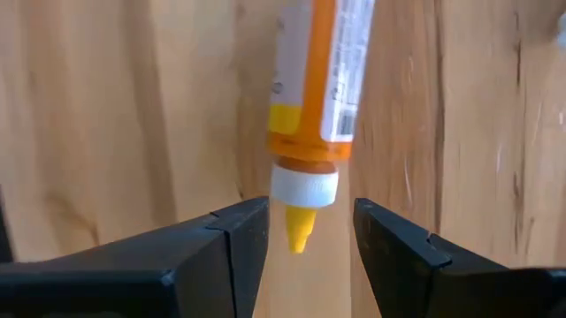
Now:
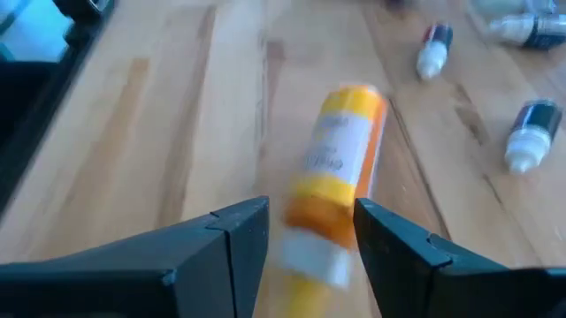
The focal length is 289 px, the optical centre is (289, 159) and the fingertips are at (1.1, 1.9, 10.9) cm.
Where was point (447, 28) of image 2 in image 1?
out of view
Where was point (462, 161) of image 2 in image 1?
[497, 20]
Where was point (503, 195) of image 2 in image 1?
[526, 76]
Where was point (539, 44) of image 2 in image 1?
out of view
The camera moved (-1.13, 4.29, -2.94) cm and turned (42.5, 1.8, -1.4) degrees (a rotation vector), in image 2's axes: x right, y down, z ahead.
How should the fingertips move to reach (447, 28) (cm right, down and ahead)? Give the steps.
In image 1: out of view, so can't triangulate
Depth by eye ≈ 20.2 cm
Right of the camera ≈ 11.2 cm
Down from the camera ≈ -9.3 cm
From the fingertips = (right, down, depth) - fingertips = (11.2, -9.3, 20.2) - (1.1, 1.9, 10.9) = (10.1, -11.2, 9.3) cm
Would the fingertips close on that exact spot? no
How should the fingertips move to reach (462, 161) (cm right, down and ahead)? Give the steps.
In image 1: (497, 20)
Lens distortion: small
Corrected for the turn = (497, 20) rotated by (-42.5, -1.8, 1.4) degrees = (474, 252)
Parallax in y = 252 - 161 = 91 px
Pixels from centre = 252 - 159 = 93 px
Depth = (focal length * move down - pixels from centre * move ahead) / parallax = (289 * 4.29 - 93 * (-2.94)) / 91 = (1239.81 - (-273.42)) / 91 = 1513.23 / 91 = 16.6 cm
Right of the camera = (x - centre x) * depth / focal length = (462 - 289) * 16.6 / 289 = 9.9 cm
Down from the camera = (y - centre y) * depth / focal length = (161 - 159) * 16.6 / 289 = 0.1 cm
From the fingertips = (right, down, depth) - fingertips = (9.9, 0.1, 16.6) - (1.1, 1.9, 10.9) = (8.8, -1.8, 5.7) cm
Would the fingertips close on that exact spot? no
